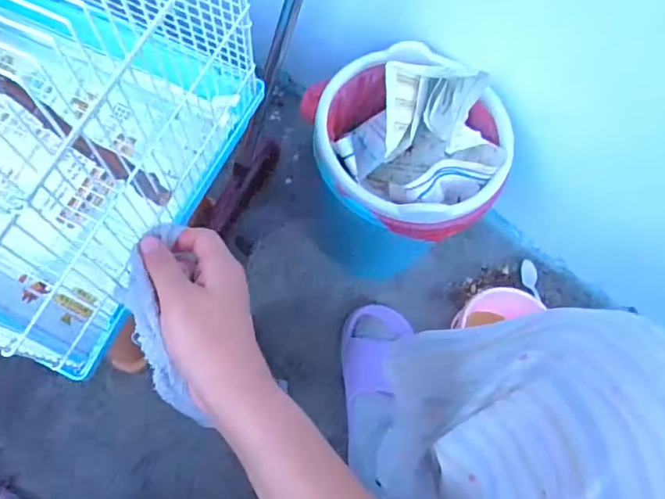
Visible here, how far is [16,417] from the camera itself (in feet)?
2.25

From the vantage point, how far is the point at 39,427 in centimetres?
68.3

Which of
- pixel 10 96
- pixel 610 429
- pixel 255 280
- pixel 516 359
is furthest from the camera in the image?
pixel 255 280

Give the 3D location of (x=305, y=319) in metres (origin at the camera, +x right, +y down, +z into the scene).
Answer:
(-0.040, 0.104, 0.771)

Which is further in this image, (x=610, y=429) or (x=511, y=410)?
(x=511, y=410)

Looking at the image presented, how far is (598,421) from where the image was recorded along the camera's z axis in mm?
279

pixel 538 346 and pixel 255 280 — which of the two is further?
pixel 255 280

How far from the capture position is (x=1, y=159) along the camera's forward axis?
48.0cm

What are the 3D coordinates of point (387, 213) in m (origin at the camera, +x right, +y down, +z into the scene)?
(0.060, -0.041, 0.580)

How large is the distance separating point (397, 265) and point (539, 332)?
0.47m

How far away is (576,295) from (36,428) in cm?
80.7

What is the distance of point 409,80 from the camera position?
0.63 m

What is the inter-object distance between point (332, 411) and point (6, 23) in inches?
23.39

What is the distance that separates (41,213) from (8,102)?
0.12m

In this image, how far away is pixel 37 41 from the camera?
47.5cm

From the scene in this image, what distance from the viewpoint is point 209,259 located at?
1.164ft

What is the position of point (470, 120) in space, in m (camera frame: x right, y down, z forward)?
(0.174, -0.164, 0.670)

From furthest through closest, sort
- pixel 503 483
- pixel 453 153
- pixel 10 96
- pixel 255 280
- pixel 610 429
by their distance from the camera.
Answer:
1. pixel 255 280
2. pixel 453 153
3. pixel 10 96
4. pixel 503 483
5. pixel 610 429

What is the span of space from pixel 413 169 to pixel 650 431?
18.49 inches

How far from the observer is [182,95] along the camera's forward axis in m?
0.51

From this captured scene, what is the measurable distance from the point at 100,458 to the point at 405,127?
1.947 feet

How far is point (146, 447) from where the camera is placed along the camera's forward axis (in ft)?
2.27

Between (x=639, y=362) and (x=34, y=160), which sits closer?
(x=639, y=362)
